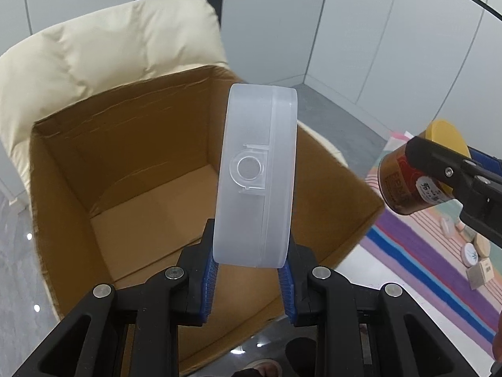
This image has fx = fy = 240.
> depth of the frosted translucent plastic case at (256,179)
8.9 centimeters, roughly.
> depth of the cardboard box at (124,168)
37.0 centimeters, roughly.
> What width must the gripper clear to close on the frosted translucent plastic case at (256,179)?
Probably around 2.8 centimeters.
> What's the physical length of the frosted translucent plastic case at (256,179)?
7.2 centimeters.
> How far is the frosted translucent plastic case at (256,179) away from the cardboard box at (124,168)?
Around 34.7 centimeters.
